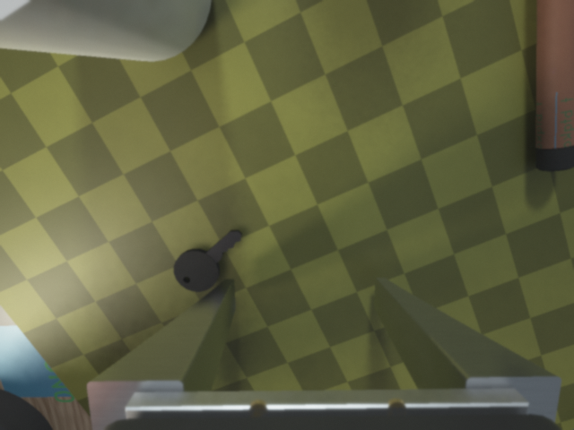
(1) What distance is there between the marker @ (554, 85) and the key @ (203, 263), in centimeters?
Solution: 18.3 cm
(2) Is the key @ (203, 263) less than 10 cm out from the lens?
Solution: No
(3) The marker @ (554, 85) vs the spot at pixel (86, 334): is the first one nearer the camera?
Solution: Yes
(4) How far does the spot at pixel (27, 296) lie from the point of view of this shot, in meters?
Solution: 0.184 m
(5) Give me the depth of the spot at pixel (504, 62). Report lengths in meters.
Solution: 0.145 m
